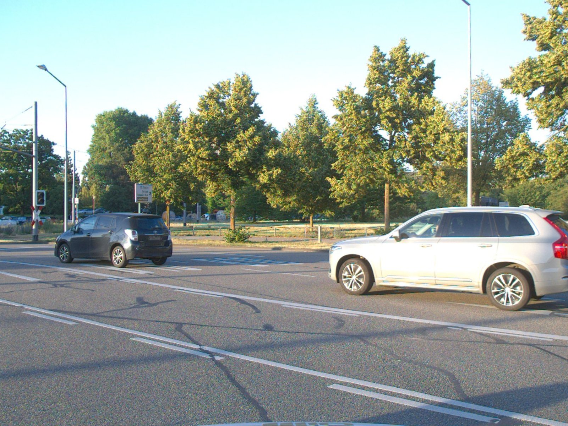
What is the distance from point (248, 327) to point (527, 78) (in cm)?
1629

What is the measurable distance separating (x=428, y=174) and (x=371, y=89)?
438cm

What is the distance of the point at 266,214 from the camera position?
78198mm

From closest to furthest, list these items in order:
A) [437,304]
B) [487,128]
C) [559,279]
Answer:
1. [559,279]
2. [437,304]
3. [487,128]

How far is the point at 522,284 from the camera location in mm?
9843

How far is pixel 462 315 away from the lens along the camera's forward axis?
9287mm

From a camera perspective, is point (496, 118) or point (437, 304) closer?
point (437, 304)

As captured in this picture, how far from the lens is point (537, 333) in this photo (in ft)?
26.0

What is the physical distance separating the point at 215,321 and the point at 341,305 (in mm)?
2724

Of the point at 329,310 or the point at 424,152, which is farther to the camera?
the point at 424,152

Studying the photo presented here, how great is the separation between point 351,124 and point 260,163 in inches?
344

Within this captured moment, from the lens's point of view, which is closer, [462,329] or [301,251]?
[462,329]

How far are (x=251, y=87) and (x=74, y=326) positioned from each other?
2665 centimetres

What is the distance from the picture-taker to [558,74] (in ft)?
64.5

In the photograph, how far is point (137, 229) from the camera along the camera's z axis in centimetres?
1679

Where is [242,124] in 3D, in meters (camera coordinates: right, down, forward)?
(-2.41, -4.87, 32.89)

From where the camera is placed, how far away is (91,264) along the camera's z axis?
1854 cm

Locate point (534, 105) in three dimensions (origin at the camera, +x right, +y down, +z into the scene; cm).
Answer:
(919, -376, 2111)

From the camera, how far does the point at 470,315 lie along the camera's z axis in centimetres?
927

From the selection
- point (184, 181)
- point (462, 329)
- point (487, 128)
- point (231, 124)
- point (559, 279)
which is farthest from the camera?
point (184, 181)

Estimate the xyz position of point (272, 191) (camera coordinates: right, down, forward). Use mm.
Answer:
(-687, -1240, 34424)

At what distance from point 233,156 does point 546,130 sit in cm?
1615

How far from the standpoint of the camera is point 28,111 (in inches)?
1460
